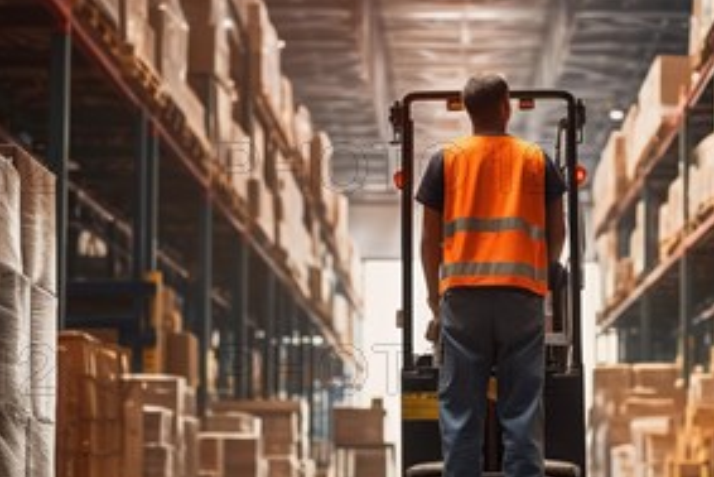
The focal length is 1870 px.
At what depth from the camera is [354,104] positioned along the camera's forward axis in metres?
36.9

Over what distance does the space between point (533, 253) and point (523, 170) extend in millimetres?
300

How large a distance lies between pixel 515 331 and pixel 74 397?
247 inches

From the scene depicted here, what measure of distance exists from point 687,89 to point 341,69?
11349 millimetres

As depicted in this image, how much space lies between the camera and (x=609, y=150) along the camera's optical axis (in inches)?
1203

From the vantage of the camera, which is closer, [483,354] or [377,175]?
[483,354]

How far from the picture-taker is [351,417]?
33782 mm

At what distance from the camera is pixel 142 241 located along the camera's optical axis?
18006 mm

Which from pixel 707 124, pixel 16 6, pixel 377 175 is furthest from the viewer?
pixel 377 175

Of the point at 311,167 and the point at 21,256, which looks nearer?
the point at 21,256

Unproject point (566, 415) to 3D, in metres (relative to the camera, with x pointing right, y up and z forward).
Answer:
(0.83, -0.70, 7.39)

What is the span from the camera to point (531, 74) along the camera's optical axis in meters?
35.6

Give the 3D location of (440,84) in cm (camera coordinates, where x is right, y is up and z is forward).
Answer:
(165, 306, 3706)

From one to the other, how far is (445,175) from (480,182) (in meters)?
0.16

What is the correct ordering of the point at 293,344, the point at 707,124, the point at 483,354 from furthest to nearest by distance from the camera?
the point at 293,344
the point at 707,124
the point at 483,354

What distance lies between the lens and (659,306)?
34.9 metres

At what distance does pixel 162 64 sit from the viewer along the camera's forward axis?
17459mm

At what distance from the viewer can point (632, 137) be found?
2812cm

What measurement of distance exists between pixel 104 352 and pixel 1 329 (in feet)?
22.4

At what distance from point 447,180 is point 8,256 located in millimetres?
1564

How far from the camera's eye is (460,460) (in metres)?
6.58

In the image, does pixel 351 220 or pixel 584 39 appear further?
pixel 351 220

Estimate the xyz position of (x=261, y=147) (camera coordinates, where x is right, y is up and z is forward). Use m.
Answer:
(-1.25, 1.19, 24.61)
